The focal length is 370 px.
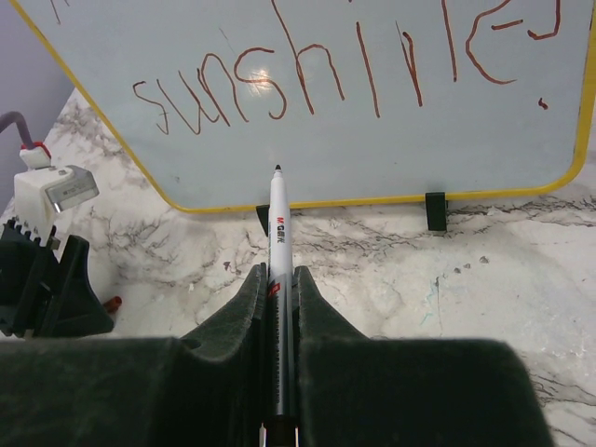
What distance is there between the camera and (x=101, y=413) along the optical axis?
0.03 meters

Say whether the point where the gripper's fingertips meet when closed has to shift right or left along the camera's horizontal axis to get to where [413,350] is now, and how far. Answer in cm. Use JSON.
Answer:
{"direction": "right", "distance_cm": 1.6}

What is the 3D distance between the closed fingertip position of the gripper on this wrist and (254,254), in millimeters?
199

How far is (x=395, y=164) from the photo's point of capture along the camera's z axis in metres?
0.25

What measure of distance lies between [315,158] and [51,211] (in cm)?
22.8

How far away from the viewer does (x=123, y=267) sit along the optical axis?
0.42 meters

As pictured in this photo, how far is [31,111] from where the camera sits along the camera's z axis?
65.6cm

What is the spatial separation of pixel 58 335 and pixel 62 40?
0.838 feet

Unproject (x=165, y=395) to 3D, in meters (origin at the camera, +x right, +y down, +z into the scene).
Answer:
(-0.015, 0.019, 0.040)

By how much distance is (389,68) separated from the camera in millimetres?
208

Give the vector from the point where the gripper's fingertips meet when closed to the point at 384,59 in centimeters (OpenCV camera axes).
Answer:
(5.3, -11.4, 5.6)

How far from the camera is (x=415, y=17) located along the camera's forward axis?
0.18 metres

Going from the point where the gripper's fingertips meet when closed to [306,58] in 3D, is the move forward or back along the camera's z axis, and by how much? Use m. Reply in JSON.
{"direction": "forward", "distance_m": 0.070}

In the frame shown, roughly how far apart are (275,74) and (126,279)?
11.89 inches

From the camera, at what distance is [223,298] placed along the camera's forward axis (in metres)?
0.34

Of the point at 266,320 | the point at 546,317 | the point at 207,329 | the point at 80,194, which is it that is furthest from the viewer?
the point at 80,194

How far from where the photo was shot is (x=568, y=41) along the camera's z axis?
17.2cm

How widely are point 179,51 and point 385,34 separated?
0.14m

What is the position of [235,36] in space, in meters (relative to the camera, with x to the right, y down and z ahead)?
(-0.041, -0.117, 0.223)

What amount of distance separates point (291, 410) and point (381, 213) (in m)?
0.23

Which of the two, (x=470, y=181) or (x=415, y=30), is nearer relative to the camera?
(x=415, y=30)

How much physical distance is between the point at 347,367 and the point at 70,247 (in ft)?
1.18

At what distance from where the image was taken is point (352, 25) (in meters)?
0.20

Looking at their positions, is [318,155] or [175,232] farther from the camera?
[175,232]

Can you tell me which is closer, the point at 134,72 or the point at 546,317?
the point at 546,317

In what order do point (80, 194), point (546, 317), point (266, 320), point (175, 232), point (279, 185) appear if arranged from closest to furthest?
point (266, 320) < point (279, 185) < point (546, 317) < point (80, 194) < point (175, 232)

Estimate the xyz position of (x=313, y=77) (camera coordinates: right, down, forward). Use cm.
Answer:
(0.8, -9.3, 22.7)
